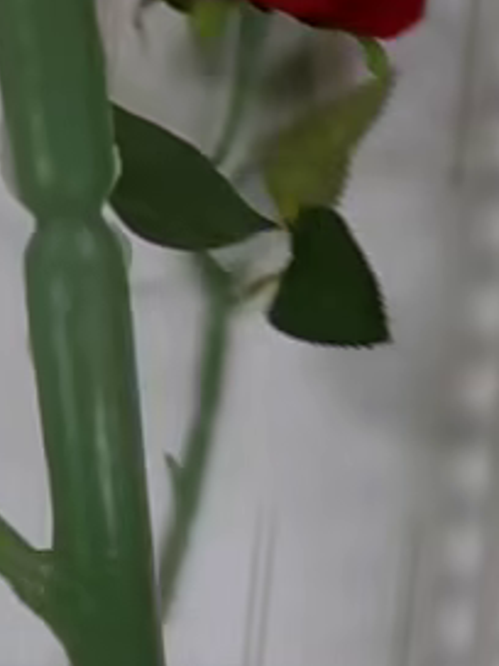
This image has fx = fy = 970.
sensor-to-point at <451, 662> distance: 30.8 centimetres
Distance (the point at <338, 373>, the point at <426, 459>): 3.9 centimetres
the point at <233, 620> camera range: 30.1 centimetres
